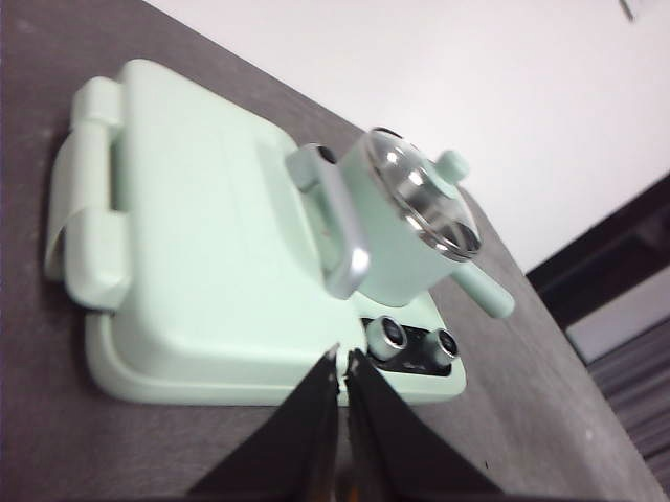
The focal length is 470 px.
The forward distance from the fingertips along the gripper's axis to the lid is 32 cm.
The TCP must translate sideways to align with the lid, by 7 cm right.
